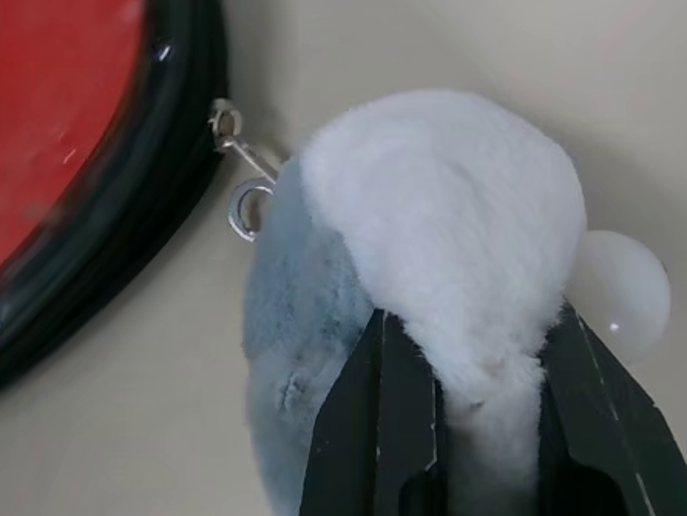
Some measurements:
Q1. Work out whether the spot at (x=88, y=39) or the plush charm at pixel (x=420, y=251) is the more distant one.
A1. spot at (x=88, y=39)

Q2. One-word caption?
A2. Plush

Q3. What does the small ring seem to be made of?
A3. Shiny silvery metal

Q4. I want to know how far the spot at (x=482, y=413) is from the plush charm at pixel (x=420, y=251). [mm] A rough figure will do. Digits only.
A4. 20

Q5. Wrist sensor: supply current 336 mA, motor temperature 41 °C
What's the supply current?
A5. 336 mA

Q6. For the spot at (x=244, y=61) and the spot at (x=558, y=303), which is farther from the camera?
A6. spot at (x=244, y=61)

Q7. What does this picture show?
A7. A dark gripper is around a fluffy white and blue-grey plush item with a metal ring, next to a red object with a black rim on a pale surface.

